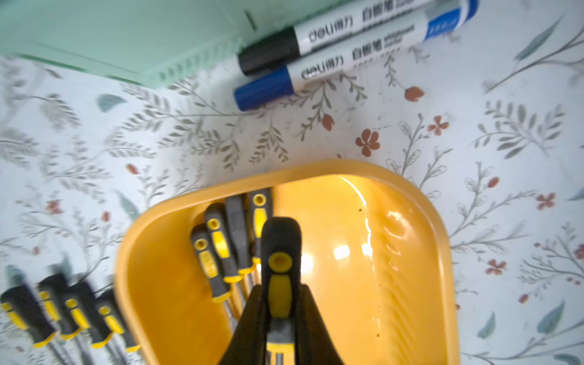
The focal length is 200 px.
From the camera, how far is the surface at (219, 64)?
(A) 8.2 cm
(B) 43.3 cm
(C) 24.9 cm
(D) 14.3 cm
(D)

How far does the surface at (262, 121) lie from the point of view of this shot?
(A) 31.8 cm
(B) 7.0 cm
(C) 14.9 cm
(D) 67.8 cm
(C)

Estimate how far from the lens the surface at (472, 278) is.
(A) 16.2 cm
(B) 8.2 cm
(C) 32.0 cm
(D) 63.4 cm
(A)

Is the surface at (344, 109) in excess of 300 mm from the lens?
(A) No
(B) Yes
(A)

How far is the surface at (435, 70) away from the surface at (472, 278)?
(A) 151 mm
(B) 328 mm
(A)

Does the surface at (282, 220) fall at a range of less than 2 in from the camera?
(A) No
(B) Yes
(A)

